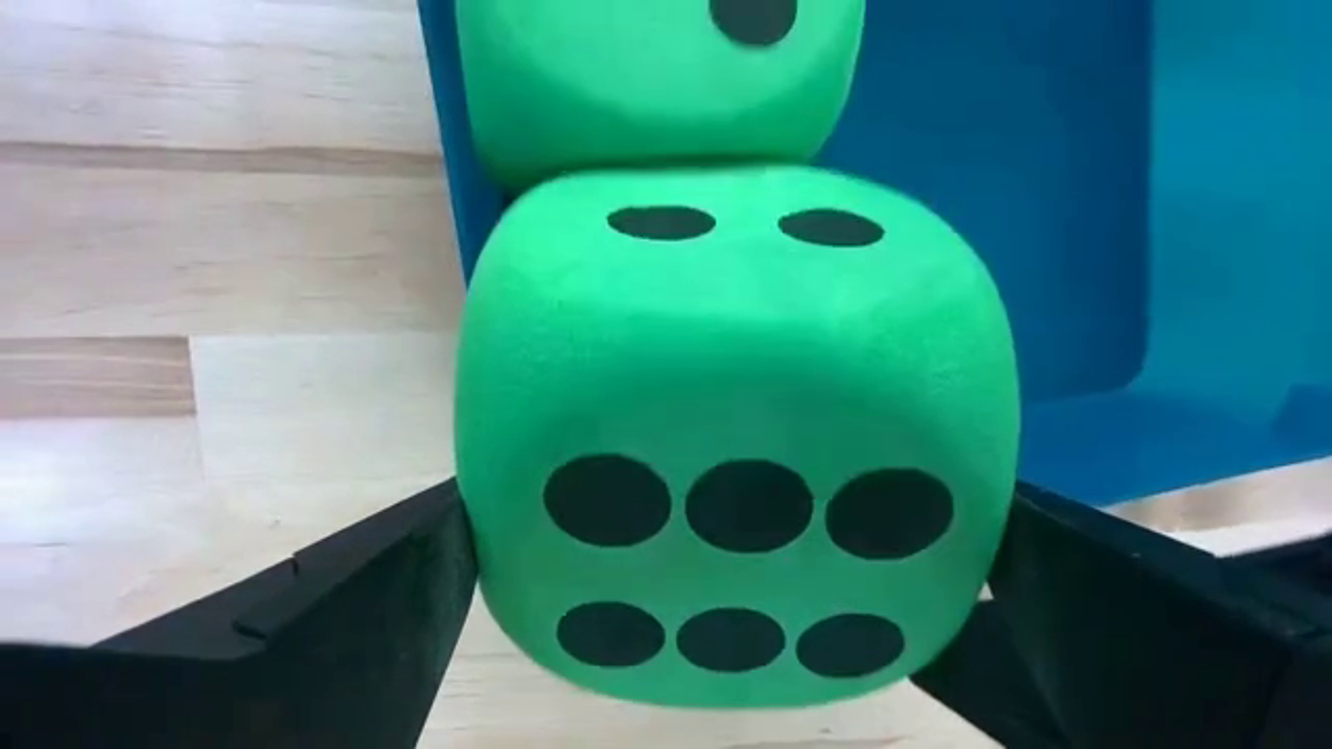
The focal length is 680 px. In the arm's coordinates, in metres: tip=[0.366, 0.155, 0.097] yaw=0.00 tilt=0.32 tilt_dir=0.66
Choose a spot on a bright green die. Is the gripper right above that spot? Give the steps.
Bright green die: pixel (739, 435)
Where the gripper would land: (734, 497)
Offset right in the image ~ -0.006 m
Offset up in the image ~ 0.016 m
Image right, in the arm's axes = (cos(yaw), sin(yaw)) = (cos(0.00), sin(0.00)) = (1.000, 0.000)
Image up, in the arm's axes = (-sin(yaw), cos(yaw)) = (0.000, 1.000)
Move = offset right * image right + offset up * image up = -0.006 * (1.000, 0.000) + 0.016 * (0.000, 1.000) = (-0.006, 0.016) m
Goal = tip + move = (0.366, 0.155) + (-0.006, 0.016) = (0.360, 0.171) m
Distance to move = sqrt((-0.006)**2 + 0.016**2) = 0.017 m
Lined up (within 0.02 m)? 0.017 < 0.02, so yes
